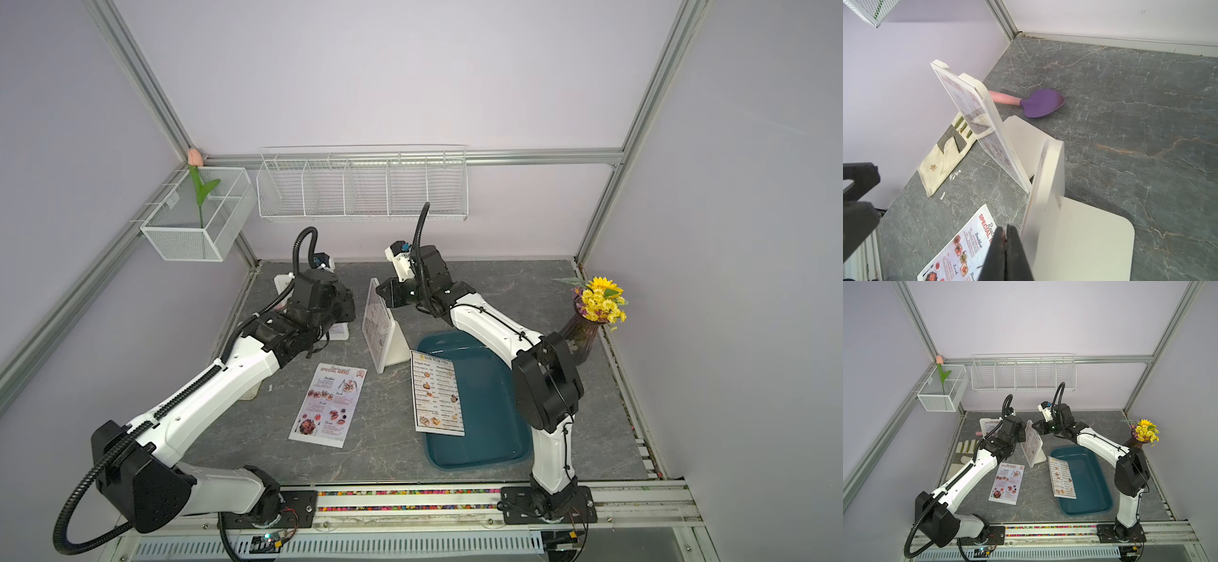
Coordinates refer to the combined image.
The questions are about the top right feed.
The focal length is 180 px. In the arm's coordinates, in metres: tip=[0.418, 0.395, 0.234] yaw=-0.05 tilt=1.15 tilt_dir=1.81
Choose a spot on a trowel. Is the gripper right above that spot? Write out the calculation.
Trowel: at (1041, 107)
Where the gripper would land: (1089, 258)
Error right in the picture ≈ -0.035 m
Error up in the picture ≈ 0.256 m
Picture right, in the arm's axes = (cos(yaw), sin(yaw)) = (cos(-0.05), sin(-0.05)) = (0.999, -0.050)
Picture up, in the arm's axes = (-sin(yaw), cos(yaw)) = (0.050, 0.999)
Move = error right * picture right + error up * picture up = -0.035 * (0.999, -0.050) + 0.256 * (0.050, 0.999) = (-0.022, 0.257) m
New position = tip + move = (0.418, 0.395) + (-0.022, 0.257) = (0.396, 0.652) m
Length of the move = sqrt((-0.022)^2 + 0.257^2) = 0.258 m
Lined up (within 0.02 m)? 0.258 >= 0.02, so no
